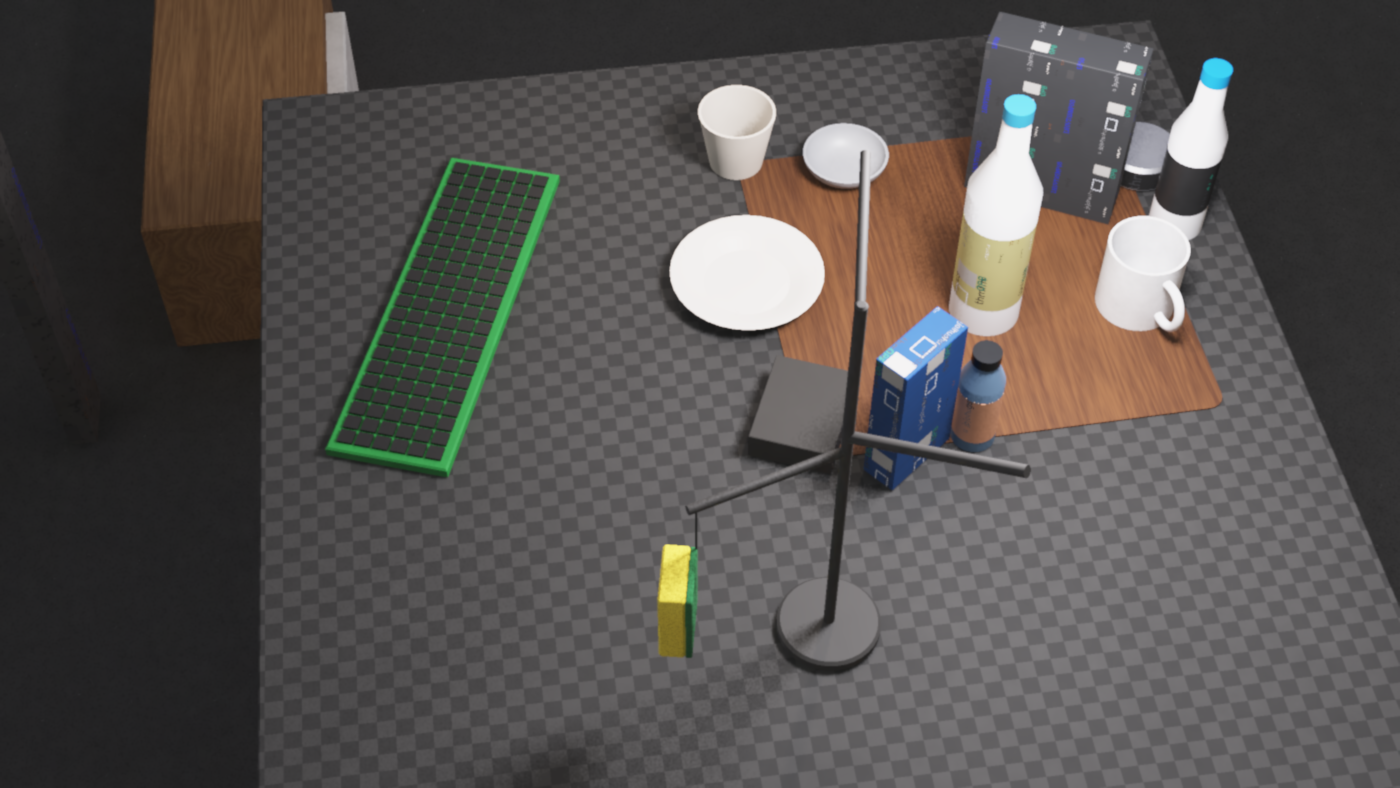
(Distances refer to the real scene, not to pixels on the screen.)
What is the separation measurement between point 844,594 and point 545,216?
601 mm

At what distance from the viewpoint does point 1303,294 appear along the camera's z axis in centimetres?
333.5

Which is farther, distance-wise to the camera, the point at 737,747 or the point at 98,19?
the point at 98,19

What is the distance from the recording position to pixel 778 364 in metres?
2.03

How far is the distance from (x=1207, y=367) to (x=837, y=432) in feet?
1.37

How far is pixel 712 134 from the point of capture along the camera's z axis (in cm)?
218.5

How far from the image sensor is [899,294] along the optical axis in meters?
2.13

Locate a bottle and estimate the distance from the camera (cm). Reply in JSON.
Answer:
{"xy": [1194, 154], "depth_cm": 208.5}

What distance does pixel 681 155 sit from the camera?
2272 mm

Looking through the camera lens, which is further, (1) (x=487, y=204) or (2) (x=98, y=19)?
(2) (x=98, y=19)

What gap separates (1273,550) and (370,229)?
40.84 inches

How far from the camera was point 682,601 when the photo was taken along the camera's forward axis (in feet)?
5.32

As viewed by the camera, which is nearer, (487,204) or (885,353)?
(885,353)

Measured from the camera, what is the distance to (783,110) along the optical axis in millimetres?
2320

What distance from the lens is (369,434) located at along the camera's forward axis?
199.2cm

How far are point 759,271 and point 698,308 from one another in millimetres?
95

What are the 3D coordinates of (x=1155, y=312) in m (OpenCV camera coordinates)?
(0.488, -0.087, 2.082)

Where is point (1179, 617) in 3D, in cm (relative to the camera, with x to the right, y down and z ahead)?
(46.4, 21.6, 187.7)
